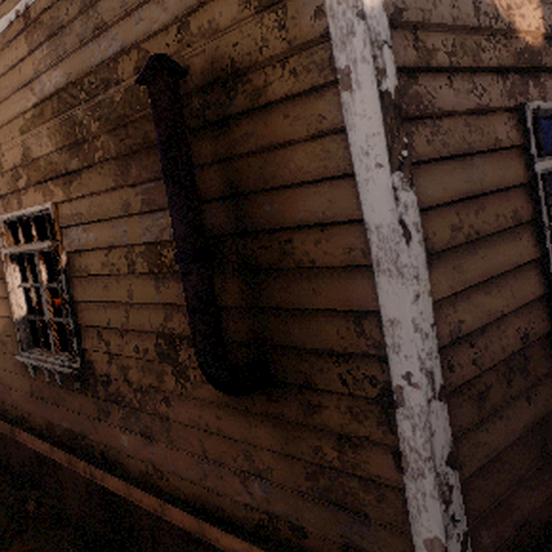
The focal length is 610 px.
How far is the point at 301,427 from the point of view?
345 cm

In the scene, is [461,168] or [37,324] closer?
[461,168]

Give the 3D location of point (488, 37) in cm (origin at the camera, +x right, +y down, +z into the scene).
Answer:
(112, -130, 339)

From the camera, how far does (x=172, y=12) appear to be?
344cm

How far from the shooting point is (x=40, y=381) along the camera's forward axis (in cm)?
607

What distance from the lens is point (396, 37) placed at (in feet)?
9.18

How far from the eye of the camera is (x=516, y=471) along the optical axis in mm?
3403

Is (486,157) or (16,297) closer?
(486,157)

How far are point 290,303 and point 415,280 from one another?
0.74 meters

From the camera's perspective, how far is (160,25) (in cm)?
353

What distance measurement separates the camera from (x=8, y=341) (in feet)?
21.4

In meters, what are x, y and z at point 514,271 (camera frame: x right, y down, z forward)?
(1.26, -0.04, 3.50)

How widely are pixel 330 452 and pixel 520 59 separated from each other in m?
2.44

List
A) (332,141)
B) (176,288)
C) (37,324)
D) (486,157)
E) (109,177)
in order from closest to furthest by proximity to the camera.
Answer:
(332,141), (486,157), (176,288), (109,177), (37,324)

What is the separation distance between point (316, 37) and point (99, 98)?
205cm

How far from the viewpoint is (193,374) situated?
4082 millimetres

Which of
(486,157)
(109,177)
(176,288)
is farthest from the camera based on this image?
(109,177)

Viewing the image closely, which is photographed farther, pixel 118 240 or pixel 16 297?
pixel 16 297

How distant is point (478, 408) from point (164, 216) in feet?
7.00

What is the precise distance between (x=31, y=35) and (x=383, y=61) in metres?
3.42

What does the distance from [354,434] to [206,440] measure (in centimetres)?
133

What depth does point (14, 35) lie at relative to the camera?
494 centimetres

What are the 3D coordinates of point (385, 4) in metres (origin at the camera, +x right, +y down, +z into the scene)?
(0.47, -1.21, 2.72)
